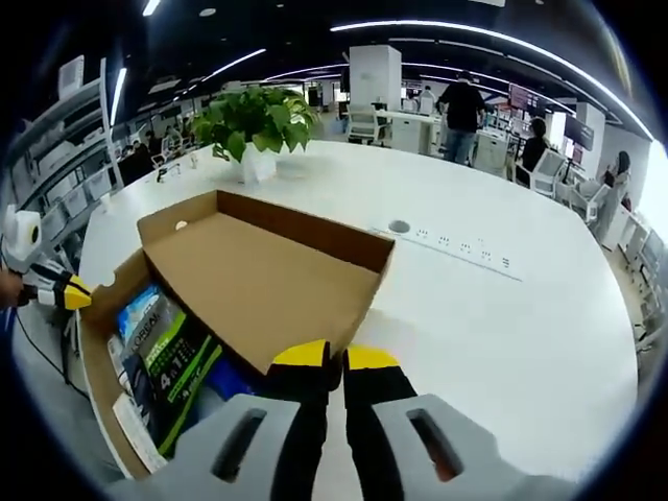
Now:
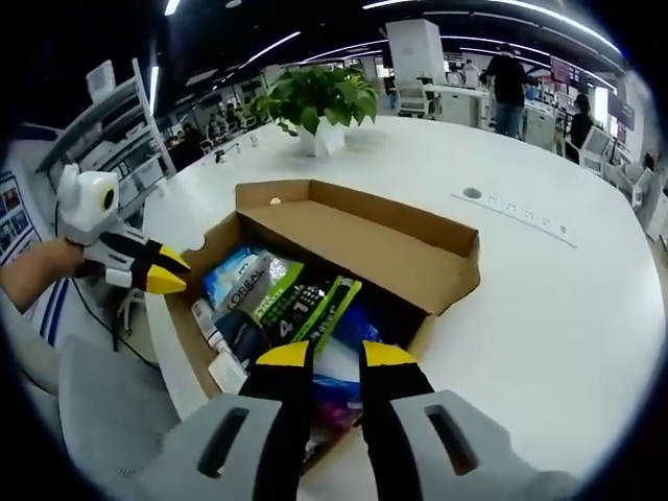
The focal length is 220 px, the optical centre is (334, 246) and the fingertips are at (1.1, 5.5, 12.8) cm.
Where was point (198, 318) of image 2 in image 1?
[112, 355]
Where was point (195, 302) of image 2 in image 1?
[110, 338]
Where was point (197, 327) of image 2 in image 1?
[111, 364]
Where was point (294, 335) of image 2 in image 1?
[171, 390]
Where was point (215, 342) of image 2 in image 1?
[124, 382]
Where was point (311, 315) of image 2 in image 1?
[184, 372]
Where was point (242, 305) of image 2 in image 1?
[141, 348]
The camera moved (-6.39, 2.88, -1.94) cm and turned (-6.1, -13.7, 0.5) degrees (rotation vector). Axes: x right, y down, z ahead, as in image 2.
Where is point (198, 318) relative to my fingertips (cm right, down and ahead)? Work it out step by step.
Match in image 1: (112, 355)
Lens distortion: too large to triangulate
Depth by eye ≈ 24.0 cm
Right of the camera ≈ -18.0 cm
Down from the camera ≈ 9.6 cm
From the fingertips = (right, down, depth) − fingertips = (-18.0, 9.6, 24.0) − (1.1, 5.5, 12.8) = (-19.1, 4.1, 11.2) cm
If I closed now, would that point be between the fingertips? no
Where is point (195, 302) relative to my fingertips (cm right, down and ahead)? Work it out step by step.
Match in image 1: (110, 338)
Lens distortion: too large to triangulate
Depth by eye ≈ 26.9 cm
Right of the camera ≈ -20.4 cm
Down from the camera ≈ 8.1 cm
From the fingertips = (right, down, depth) − fingertips = (-20.4, 8.1, 26.9) − (1.1, 5.5, 12.8) = (-21.5, 2.6, 14.1) cm
If I closed now, would that point be between the fingertips? no
